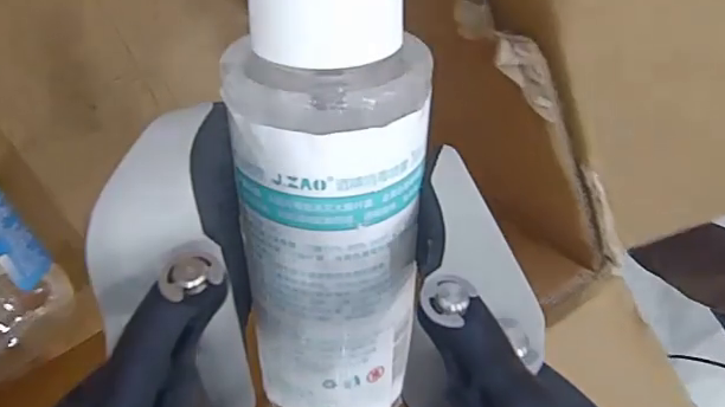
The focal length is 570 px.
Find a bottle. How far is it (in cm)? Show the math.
Position in the image: (326, 85)
Endpoints: (222, 79), (431, 79)
Apparent size = 431 − 222 = 209 px
Real size ≈ 3.8 cm
Distance = focal length × real size / apparent size = 570 × 3.8 / 209 = 10.4 cm
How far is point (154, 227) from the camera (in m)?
0.100
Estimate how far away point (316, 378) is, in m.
0.128
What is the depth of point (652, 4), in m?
0.162
